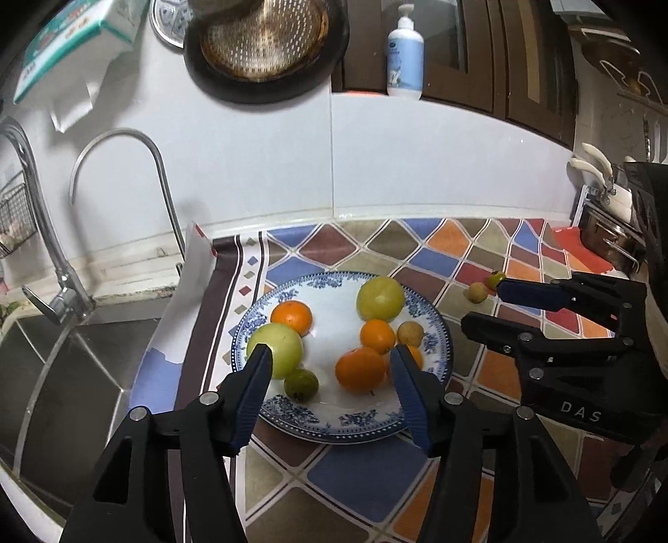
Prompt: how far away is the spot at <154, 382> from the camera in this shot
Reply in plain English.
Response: The distance between the camera and the spot at <154, 382> comes out to 21.2 centimeters.

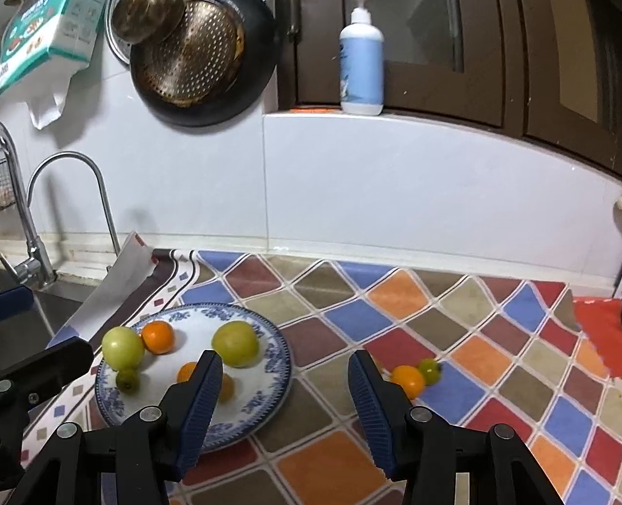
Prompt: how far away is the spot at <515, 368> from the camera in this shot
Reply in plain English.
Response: The distance between the camera and the spot at <515, 368> comes out to 28.9 centimeters.

